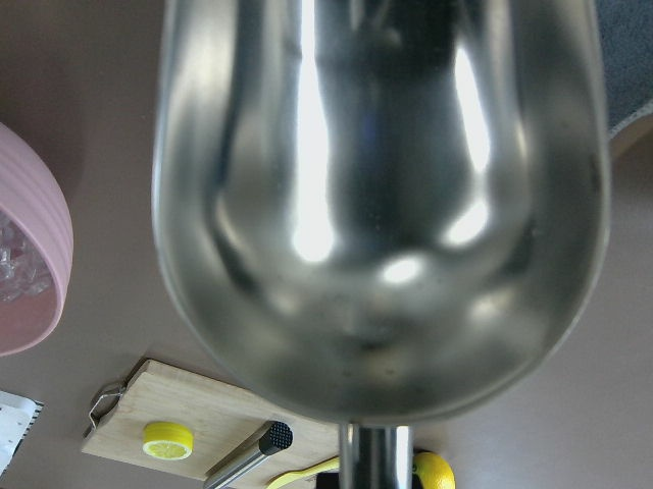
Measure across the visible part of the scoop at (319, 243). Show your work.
Physical size: about 15.2 cm
Edge pixels: (156, 243), (605, 243)
Size in the image = 605 - 156 = 449 px
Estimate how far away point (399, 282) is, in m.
0.13
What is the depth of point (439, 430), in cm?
61.9
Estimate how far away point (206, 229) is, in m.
0.14
